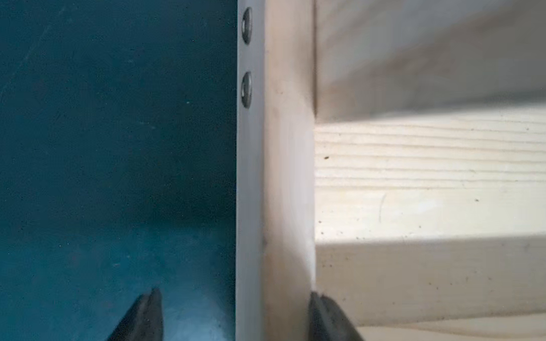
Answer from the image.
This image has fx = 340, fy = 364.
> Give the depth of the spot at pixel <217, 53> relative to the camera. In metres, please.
The spot at pixel <217, 53> appears at a camera distance of 0.139m.
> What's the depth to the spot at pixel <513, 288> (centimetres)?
Relative to the camera, the spot at pixel <513, 288> sits at a depth of 17.8cm.
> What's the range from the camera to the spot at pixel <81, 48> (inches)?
In this image, the depth of the spot at pixel <81, 48> is roughly 5.0in.
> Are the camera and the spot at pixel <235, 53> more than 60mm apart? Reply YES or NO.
YES
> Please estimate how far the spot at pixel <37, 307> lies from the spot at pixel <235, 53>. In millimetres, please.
Measured in 3D, the distance from the spot at pixel <37, 307> to the spot at pixel <235, 53> is 124mm.
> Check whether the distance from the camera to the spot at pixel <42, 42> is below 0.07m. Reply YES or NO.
NO
